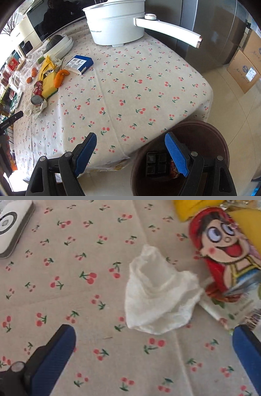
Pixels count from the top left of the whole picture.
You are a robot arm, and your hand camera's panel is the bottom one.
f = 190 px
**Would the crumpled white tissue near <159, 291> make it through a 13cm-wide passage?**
Yep.

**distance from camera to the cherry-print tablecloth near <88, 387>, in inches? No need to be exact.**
~5in.

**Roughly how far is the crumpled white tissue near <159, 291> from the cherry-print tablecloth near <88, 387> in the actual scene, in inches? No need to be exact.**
~4in.

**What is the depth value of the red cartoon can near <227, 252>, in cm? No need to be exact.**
~15cm.

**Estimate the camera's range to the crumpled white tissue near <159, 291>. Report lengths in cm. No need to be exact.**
~15cm.

